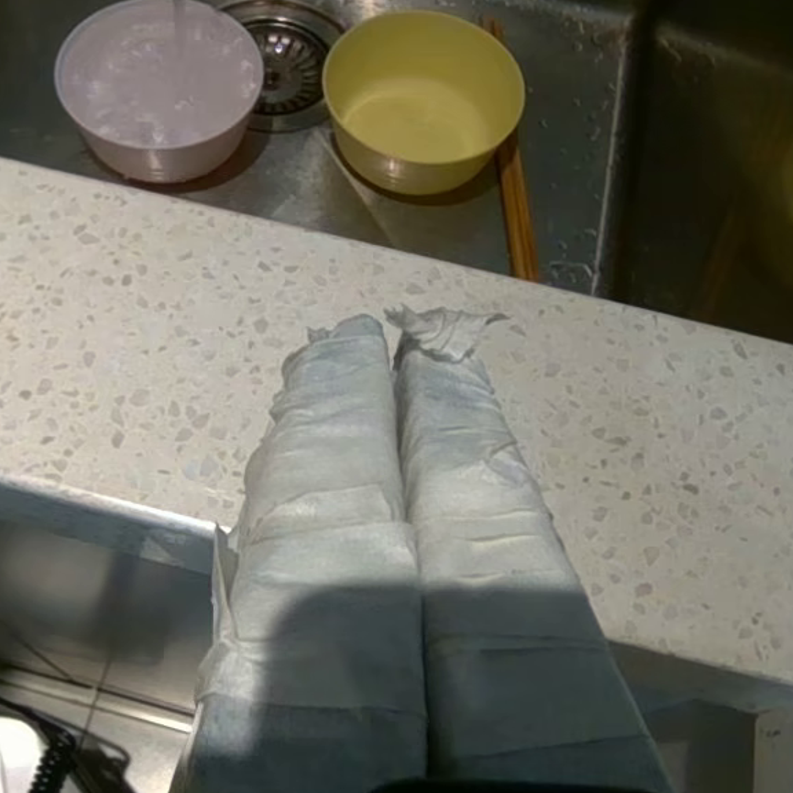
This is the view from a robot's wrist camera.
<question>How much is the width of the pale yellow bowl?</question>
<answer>11.7 centimeters</answer>
